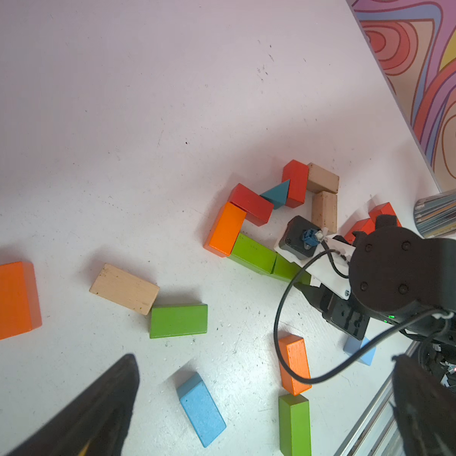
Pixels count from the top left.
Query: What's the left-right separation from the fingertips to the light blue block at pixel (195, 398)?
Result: left by 70 mm
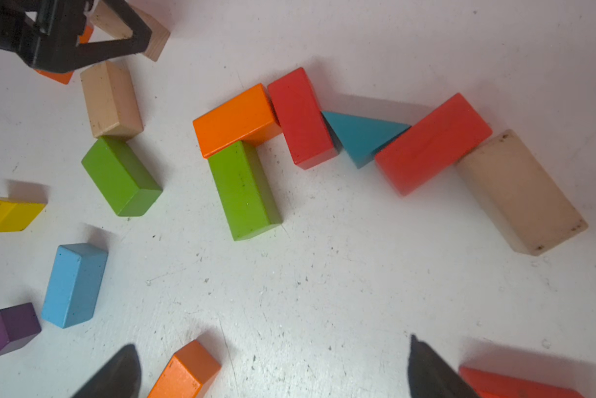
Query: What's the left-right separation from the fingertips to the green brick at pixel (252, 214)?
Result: left by 21 mm
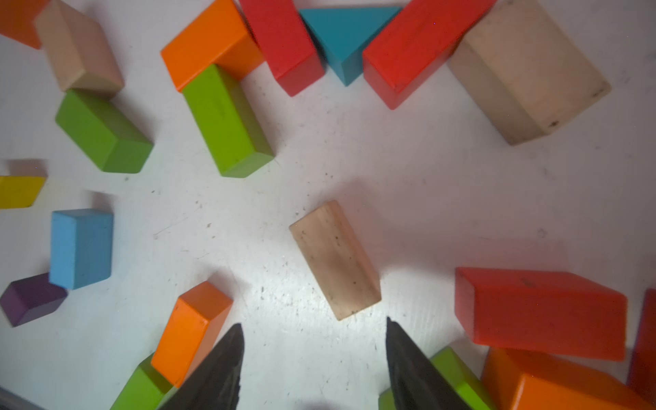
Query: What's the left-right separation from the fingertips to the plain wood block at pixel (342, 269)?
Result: right by 13 mm
